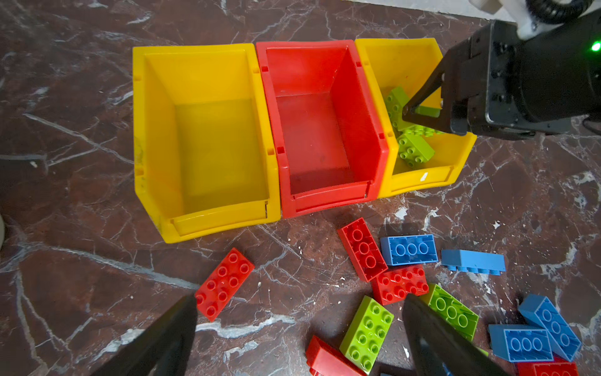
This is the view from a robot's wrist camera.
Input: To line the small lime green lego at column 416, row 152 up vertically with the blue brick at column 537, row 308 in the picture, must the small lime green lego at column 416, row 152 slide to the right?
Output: Yes.
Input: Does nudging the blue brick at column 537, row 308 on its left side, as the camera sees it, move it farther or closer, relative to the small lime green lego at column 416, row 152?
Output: Farther.
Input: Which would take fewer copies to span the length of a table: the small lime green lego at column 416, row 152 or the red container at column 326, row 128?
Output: The red container.
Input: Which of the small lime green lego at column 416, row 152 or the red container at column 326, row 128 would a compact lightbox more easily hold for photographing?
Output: The small lime green lego.
